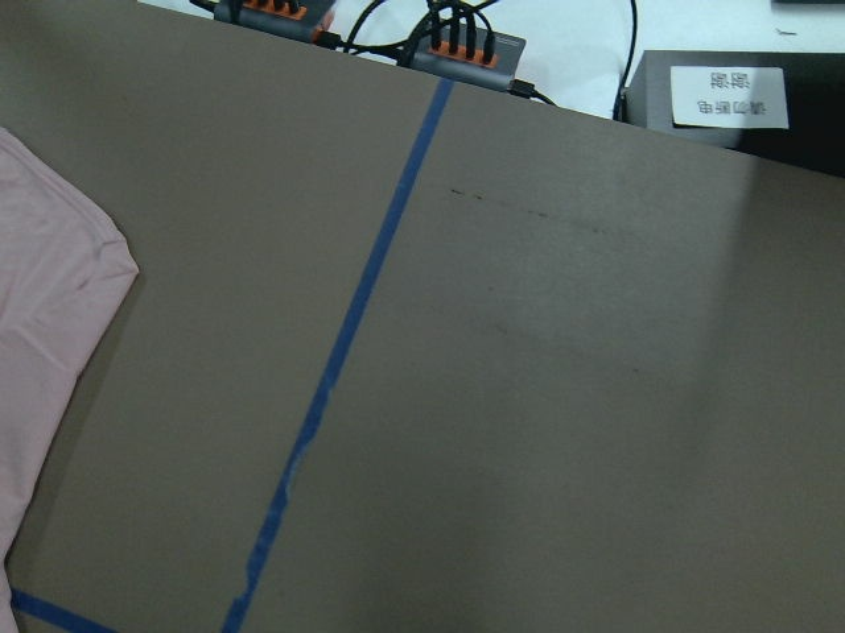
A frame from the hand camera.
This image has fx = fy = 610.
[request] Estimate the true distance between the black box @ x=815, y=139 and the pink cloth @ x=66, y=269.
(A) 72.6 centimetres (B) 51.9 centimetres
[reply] B
